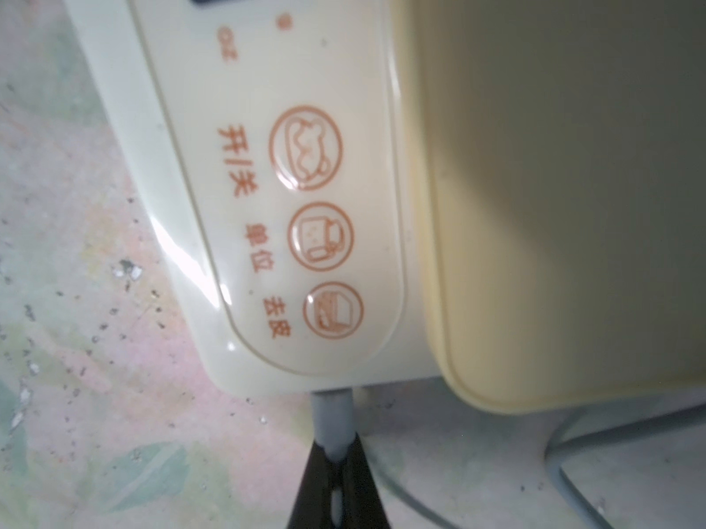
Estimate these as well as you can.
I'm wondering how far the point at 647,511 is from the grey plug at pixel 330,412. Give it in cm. 12.7 cm.
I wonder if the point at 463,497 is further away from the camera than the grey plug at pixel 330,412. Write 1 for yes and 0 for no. 1
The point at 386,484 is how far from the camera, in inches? 4.2 in.
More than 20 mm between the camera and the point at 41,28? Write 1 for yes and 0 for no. 1
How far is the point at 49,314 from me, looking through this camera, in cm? 8.0 cm.
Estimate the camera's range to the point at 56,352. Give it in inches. 3.3 in.
